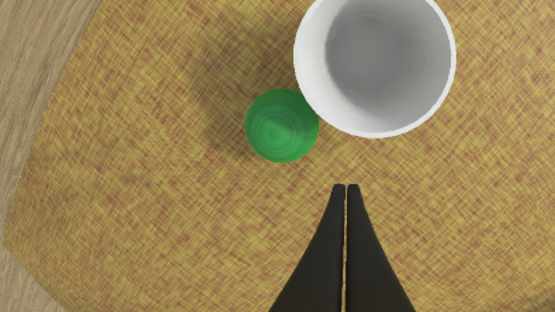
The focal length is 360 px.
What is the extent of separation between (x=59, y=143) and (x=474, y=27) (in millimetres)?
410

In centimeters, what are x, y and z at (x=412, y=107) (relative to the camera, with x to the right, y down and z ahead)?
(8.0, -2.9, 20.0)

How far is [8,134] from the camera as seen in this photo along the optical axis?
123.2 cm

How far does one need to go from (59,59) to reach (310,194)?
118.5 centimetres

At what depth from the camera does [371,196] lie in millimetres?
291

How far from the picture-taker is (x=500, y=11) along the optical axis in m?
0.227

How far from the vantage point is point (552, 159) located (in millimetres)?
251

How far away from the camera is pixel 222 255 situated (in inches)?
13.17

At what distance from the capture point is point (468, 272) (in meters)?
0.296

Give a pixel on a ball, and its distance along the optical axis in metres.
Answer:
(282, 126), 0.232 metres

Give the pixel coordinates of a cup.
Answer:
(375, 56)

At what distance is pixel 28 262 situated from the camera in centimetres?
40.9

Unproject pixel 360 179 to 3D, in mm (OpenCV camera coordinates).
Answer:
(68, 20, 288)

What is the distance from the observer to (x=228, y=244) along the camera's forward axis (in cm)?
32.9
